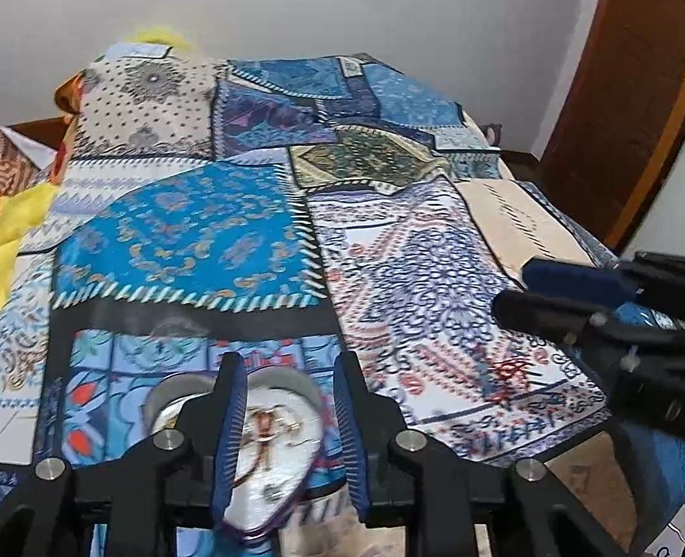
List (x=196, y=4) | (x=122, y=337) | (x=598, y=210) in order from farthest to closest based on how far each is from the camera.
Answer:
1. (x=598, y=210)
2. (x=196, y=4)
3. (x=122, y=337)

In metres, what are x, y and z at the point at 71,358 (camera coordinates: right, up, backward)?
(-0.180, -0.056, -0.219)

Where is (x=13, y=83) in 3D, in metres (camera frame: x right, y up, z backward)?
(-1.198, 0.729, -0.965)

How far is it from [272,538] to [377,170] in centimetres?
46.1

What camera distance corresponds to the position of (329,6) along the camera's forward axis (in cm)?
126.5

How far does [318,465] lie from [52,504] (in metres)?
0.184

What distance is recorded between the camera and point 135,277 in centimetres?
27.1

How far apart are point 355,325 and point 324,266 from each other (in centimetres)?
6.8

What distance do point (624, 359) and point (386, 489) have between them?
3.31 inches

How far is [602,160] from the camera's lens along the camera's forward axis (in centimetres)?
166.8

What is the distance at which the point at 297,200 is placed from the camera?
1.286 ft

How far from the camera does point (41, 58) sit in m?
0.964

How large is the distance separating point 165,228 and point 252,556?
0.269m

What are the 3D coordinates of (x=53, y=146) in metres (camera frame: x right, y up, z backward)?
(-0.670, 0.311, -0.717)

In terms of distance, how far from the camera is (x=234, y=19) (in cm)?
118.4

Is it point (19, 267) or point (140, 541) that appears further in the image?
point (19, 267)

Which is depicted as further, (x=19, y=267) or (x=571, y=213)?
(x=571, y=213)

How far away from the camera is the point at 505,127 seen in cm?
201.9

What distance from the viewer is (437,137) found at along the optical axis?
691 millimetres

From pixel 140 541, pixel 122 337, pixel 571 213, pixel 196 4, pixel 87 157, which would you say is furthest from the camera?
pixel 571 213

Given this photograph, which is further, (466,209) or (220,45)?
(220,45)

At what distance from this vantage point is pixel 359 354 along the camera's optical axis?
0.278m

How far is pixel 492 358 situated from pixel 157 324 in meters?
0.234
